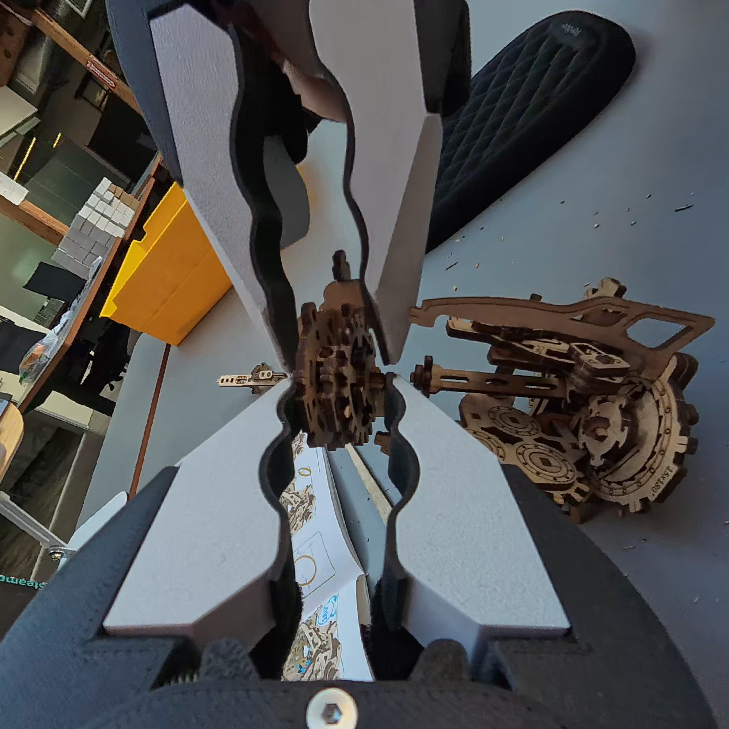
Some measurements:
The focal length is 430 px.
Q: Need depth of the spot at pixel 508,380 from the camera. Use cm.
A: 15.5cm.
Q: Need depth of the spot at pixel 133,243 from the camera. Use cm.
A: 69.8cm.
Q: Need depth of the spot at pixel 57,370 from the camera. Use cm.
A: 213.0cm.
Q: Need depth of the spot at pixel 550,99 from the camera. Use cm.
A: 26.5cm.
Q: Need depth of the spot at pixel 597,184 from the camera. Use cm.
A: 23.4cm.
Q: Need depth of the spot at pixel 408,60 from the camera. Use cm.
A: 11.0cm.
